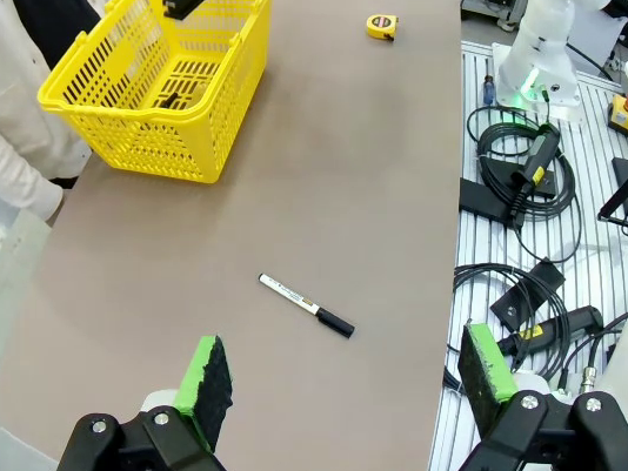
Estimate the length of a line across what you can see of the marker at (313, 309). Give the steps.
True size: about 13.8 cm
Endpoints: (259, 276), (352, 333)
Size in pixels = sqrt((352 - 259)^2 + (333 - 276)^2) = 109 px
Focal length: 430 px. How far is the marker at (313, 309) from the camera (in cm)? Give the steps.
Depth = focal length * true size / size in pixels = 430 * 13.8 / 109 = 54.4 cm
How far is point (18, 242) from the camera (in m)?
1.534
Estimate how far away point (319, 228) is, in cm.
57.7
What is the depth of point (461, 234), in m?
0.739
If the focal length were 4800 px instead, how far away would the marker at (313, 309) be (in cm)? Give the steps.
Depth = focal length * true size / size in pixels = 4800 * 13.8 / 109 = 607.7 cm
